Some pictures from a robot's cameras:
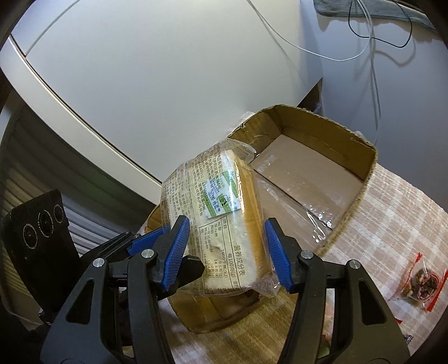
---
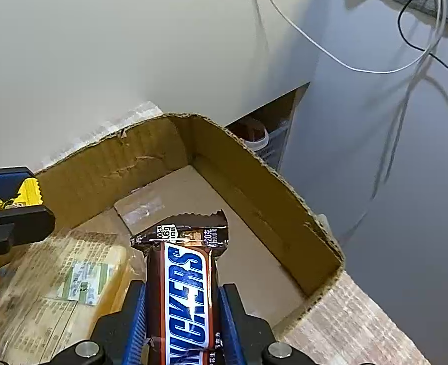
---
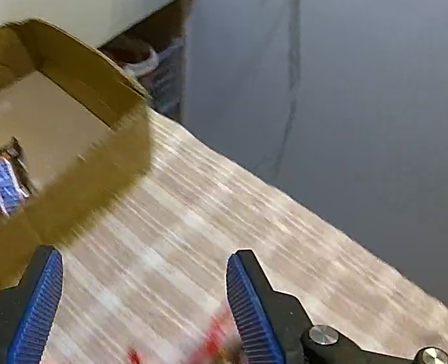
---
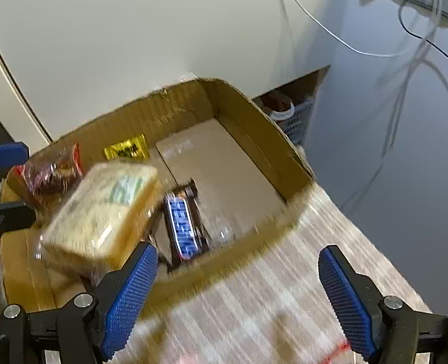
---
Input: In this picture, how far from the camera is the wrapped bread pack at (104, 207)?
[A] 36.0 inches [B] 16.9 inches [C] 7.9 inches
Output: [C] 7.9 inches
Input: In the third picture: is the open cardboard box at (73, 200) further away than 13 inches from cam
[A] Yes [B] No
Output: [B] No
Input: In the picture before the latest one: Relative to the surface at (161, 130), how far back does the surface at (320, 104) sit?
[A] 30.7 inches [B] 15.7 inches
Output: [B] 15.7 inches
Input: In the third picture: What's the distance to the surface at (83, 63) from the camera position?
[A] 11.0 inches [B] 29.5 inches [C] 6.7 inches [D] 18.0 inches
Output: [A] 11.0 inches
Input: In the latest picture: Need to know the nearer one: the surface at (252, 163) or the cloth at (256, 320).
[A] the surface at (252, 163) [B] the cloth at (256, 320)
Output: [B] the cloth at (256, 320)
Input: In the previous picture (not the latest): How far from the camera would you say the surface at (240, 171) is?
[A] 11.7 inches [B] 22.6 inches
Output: [A] 11.7 inches
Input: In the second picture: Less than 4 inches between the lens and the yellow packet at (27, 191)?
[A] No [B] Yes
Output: [A] No
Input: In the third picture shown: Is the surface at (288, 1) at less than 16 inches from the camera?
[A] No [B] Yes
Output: [A] No
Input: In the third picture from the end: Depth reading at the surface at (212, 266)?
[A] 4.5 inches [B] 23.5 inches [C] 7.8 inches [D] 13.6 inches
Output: [A] 4.5 inches
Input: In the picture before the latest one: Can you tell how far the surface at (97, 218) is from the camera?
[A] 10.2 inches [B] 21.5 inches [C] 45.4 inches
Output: [A] 10.2 inches
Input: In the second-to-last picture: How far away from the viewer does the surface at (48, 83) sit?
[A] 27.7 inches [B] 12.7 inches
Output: [B] 12.7 inches
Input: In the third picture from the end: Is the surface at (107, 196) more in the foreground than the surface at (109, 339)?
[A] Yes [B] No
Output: [B] No
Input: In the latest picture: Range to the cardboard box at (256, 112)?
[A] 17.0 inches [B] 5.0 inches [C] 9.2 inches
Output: [C] 9.2 inches
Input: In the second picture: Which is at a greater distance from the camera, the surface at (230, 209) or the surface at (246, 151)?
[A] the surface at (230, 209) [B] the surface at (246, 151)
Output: [A] the surface at (230, 209)
